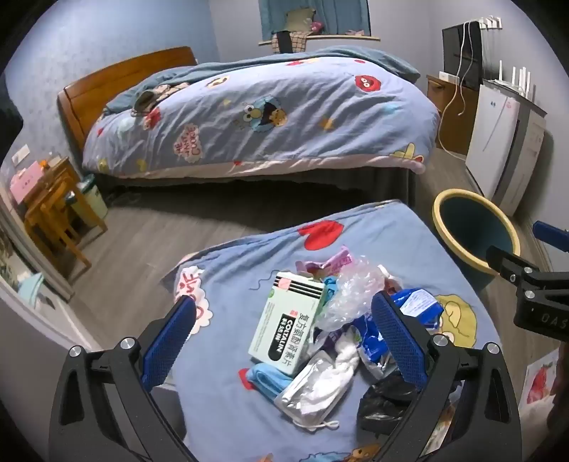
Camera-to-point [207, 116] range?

Approximately 66.3 centimeters

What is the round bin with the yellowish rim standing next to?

It is standing on the floor next to the blue cartoon-print cloth.

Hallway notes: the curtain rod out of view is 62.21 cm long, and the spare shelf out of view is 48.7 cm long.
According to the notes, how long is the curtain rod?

62.21 cm

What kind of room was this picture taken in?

It was taken in a bedroom with a wooden-headboard bed and a grey wood-look floor.

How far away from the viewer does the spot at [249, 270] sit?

Approximately 38.8 centimeters

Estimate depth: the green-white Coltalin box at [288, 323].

Approximately 26.9 centimeters

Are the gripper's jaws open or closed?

They are open.

